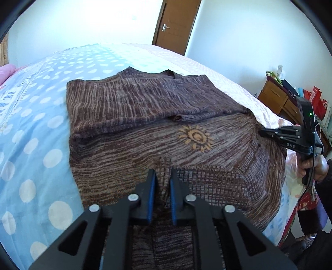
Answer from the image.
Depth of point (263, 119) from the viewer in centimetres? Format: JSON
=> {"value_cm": 32.8}
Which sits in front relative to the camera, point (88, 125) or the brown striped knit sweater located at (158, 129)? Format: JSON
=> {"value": "point (88, 125)"}
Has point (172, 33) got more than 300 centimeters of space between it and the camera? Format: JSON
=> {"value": false}
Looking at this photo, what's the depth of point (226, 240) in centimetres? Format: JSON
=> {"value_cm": 4.6}
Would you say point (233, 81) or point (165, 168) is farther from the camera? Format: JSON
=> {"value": "point (233, 81)"}
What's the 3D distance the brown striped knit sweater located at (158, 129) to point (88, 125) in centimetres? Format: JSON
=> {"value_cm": 9.0}
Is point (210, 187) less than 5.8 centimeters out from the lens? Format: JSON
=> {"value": false}
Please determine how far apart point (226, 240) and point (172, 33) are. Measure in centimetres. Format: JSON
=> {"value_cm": 283.8}
